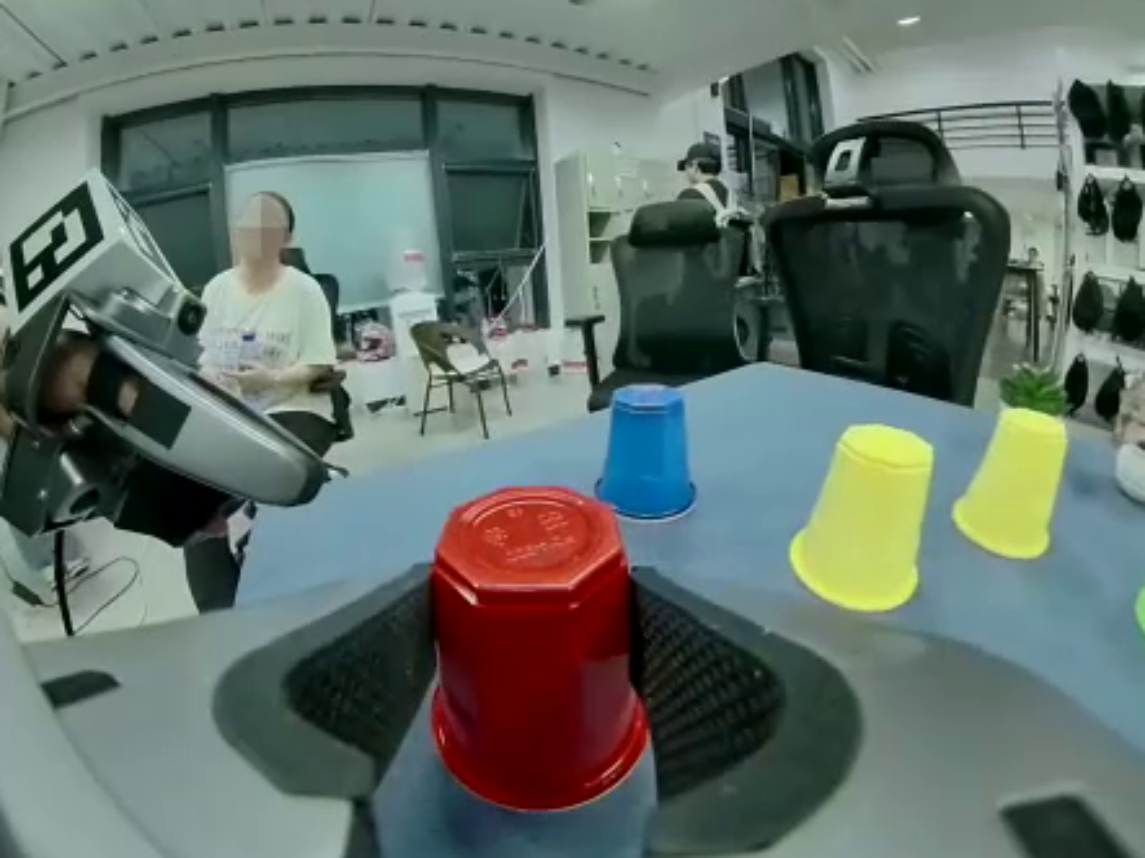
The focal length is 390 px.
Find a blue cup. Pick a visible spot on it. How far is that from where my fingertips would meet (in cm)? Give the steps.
Where the fingertips would meet: at (511, 566), depth ≈ 10.7 cm
Blue cup: at (644, 479), depth ≈ 24.6 cm
Ahead = object depth − fingertip depth = 24.6 − 10.7 = 13.9 cm
Right of the fingertips ≈ 7.8 cm
Down from the fingertips ≈ 1.0 cm
Straight-line distance = √(ahead² + right² + down²) = √(13.9² + 7.8² + 1.0²) = 16.0 cm
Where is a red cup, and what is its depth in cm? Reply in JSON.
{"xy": [536, 717], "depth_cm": 7.5}
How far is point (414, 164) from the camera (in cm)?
293.2
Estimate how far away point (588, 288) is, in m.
3.057
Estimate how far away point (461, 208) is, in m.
3.186
